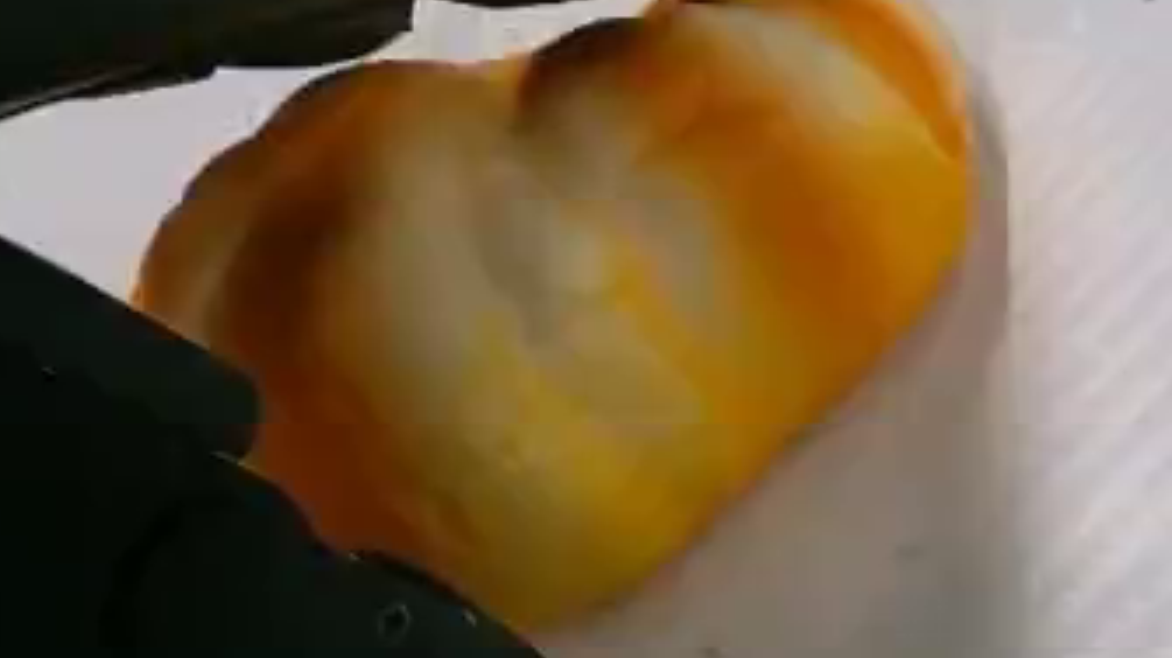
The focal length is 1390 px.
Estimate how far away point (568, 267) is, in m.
0.137
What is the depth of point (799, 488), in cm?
15.4
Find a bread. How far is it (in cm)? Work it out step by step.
Location: (540, 295)
Opposite edges: (455, 64), (772, 456)
Apparent size = √((772 − 455)² + (456 − 64)²) = 504 px
Real size ≈ 5.3 cm
Distance = focal length × real size ÷ apparent size = 1390 × 5.3 ÷ 504 = 14.6 cm
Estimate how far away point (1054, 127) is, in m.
0.171
